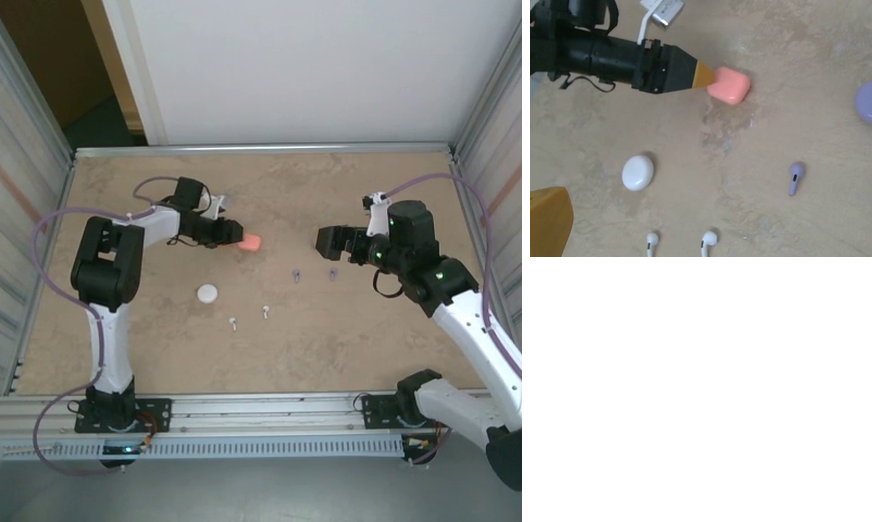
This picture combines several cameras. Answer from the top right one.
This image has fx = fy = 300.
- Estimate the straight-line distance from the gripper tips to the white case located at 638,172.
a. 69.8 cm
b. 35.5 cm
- b
